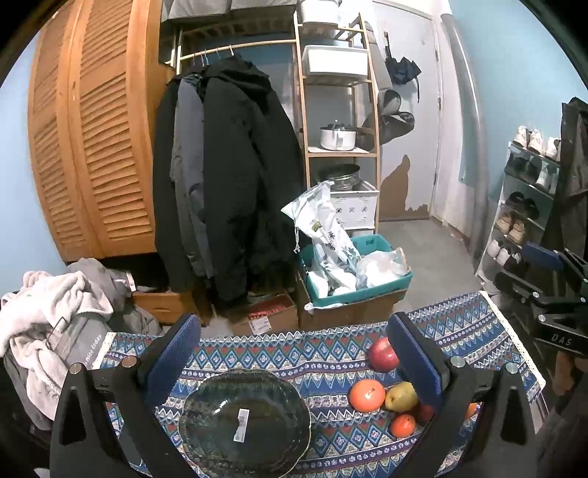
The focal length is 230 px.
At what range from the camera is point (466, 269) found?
120.2cm

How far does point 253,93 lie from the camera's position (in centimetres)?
59.1

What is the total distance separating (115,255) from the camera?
72.0 cm

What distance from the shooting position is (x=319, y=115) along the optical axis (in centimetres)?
95.4

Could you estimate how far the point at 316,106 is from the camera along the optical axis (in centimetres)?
93.0

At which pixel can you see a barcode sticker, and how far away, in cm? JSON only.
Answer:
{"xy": [241, 429], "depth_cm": 31.6}

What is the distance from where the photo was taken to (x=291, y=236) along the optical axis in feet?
2.319

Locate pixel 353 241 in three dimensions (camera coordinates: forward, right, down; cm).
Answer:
(87.0, 24.0, -2.5)

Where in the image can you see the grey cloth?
[79,340]

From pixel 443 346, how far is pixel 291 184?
645 mm

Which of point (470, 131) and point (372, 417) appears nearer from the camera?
point (372, 417)

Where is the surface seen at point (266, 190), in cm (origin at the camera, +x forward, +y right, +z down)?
(64.2, -7.5, -16.9)

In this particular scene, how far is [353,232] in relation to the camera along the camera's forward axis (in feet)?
3.015

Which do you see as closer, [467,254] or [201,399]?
[201,399]

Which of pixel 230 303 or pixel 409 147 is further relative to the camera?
pixel 409 147

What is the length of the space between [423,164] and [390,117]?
1.119 m

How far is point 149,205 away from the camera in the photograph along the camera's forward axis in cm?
64.0

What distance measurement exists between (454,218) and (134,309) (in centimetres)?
231.2

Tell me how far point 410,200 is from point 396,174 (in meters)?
0.296
